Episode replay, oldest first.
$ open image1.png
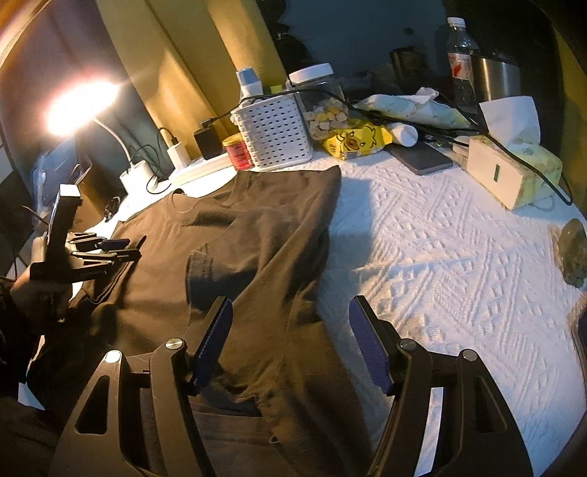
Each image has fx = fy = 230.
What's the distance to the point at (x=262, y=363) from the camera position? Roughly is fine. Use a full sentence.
The range from the camera to the point at (x=262, y=363) is 5 inches.
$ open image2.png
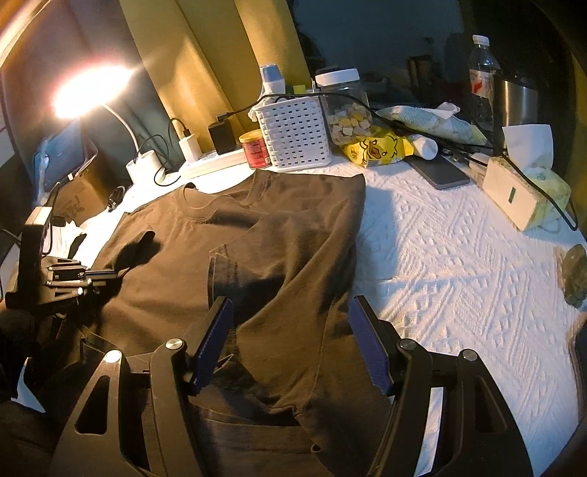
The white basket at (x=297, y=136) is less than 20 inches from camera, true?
Yes
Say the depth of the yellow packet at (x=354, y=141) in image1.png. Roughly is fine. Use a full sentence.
The yellow packet at (x=354, y=141) in image1.png appears at a camera distance of 11 inches.
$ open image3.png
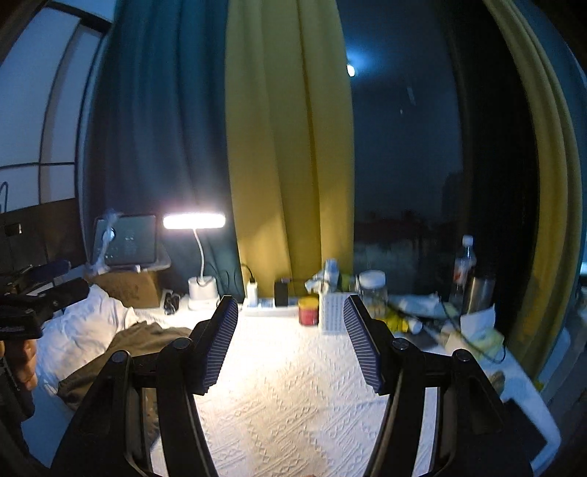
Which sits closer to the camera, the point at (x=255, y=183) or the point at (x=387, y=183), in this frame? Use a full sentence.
Checking the point at (x=255, y=183) against the point at (x=387, y=183), the one with less depth is the point at (x=255, y=183).
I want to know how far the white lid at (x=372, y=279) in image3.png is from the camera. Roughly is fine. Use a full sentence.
The camera's distance to the white lid at (x=372, y=279) in image3.png comes out to 20 inches.
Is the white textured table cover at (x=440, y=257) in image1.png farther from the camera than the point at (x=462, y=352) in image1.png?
Yes
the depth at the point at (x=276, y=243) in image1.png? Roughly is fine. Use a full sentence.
Measured from the camera, the point at (x=276, y=243) in image1.png is 8 inches away.
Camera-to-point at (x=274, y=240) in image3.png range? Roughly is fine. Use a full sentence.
The z-distance from the camera to the point at (x=274, y=240) in image3.png is 24 inches.
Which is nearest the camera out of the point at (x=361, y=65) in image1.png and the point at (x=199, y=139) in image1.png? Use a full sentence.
Of the point at (x=361, y=65) in image1.png and the point at (x=199, y=139) in image1.png, nearest the camera position is the point at (x=199, y=139) in image1.png.
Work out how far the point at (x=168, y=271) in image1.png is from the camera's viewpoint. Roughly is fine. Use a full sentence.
The depth at the point at (x=168, y=271) in image1.png is 9 inches.
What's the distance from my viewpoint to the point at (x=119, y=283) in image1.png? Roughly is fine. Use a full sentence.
The point at (x=119, y=283) in image1.png appears at a camera distance of 10 inches.
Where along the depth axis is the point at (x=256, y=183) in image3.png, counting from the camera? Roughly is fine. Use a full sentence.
The point at (x=256, y=183) in image3.png sits 22 inches from the camera.
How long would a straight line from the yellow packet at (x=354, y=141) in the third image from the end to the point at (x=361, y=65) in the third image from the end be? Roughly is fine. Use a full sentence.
Measured point to point, the yellow packet at (x=354, y=141) in the third image from the end and the point at (x=361, y=65) in the third image from the end are 16 inches apart.
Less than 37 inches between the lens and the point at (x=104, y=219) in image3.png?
Yes
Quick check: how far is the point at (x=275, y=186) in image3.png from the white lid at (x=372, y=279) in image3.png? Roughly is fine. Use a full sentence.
distance from the point at (x=275, y=186) in image3.png to the white lid at (x=372, y=279) in image3.png is roughly 13 inches
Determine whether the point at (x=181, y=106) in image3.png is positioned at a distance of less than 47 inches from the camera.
Yes
